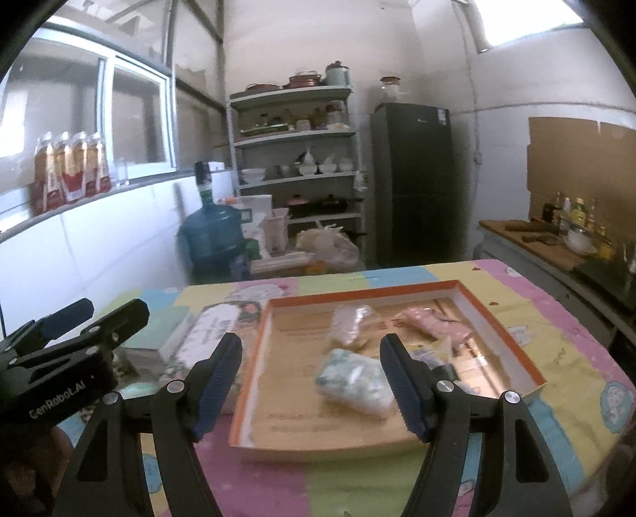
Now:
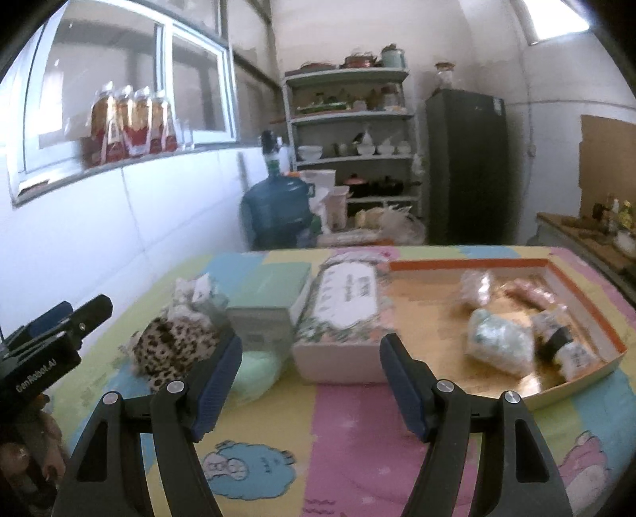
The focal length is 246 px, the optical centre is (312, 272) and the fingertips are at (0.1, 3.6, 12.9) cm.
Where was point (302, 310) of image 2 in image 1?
[175, 349]
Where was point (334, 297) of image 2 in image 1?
[195, 340]
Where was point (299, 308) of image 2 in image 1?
[172, 348]
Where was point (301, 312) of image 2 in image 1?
[173, 351]
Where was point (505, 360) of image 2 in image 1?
[354, 402]
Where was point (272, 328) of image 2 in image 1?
[154, 363]
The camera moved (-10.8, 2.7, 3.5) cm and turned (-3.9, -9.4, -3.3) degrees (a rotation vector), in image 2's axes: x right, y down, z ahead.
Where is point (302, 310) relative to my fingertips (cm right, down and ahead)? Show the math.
Match in image 1: (175, 349)
Lens distortion: too large to triangulate
Estimated depth ≈ 22.7 cm
Right of the camera = (x - centre x) * depth / focal length = (302 - 312) * 22.7 / 246 = -0.9 cm
Down from the camera = (y - centre y) * depth / focal length = (310 - 272) * 22.7 / 246 = 3.5 cm
From the fingertips = (right, down, depth) - fingertips = (-0.9, 3.5, 22.7) - (0.1, 3.6, 12.9) = (-1.0, -0.1, 9.8) cm
Is that point where the fingertips would close? no
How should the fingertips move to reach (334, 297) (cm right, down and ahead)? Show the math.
Match in image 1: (195, 340)
Lens distortion: too large to triangulate
Estimated depth ≈ 22.3 cm
Right of the camera = (x - centre x) * depth / focal length = (334 - 312) * 22.3 / 246 = 2.0 cm
Down from the camera = (y - centre y) * depth / focal length = (297 - 272) * 22.3 / 246 = 2.3 cm
From the fingertips = (right, down, depth) - fingertips = (2.0, 2.3, 22.3) - (0.1, 3.6, 12.9) = (1.9, -1.3, 9.4) cm
Is that point where the fingertips would close? no
